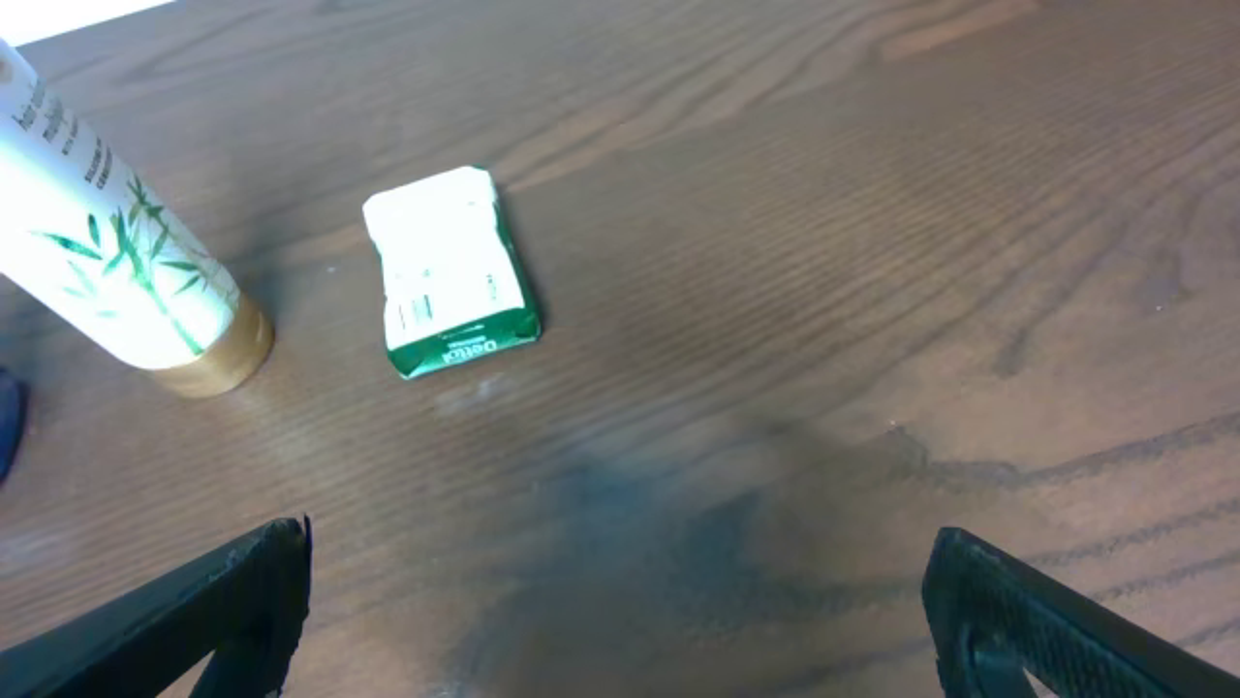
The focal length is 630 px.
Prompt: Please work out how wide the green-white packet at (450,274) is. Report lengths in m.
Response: 0.053 m

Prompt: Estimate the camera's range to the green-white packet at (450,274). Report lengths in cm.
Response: 24.4 cm

